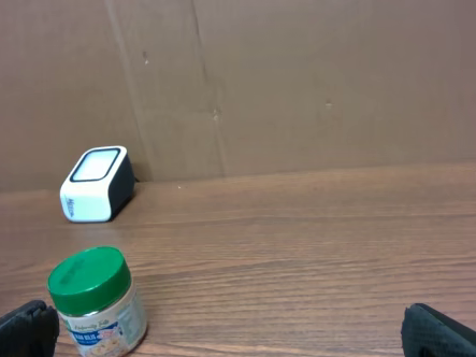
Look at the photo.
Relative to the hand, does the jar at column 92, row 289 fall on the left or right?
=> left
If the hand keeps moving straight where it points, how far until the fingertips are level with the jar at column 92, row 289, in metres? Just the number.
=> 0.148
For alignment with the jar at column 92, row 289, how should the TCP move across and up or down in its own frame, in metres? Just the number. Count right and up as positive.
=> [-0.116, -0.116]
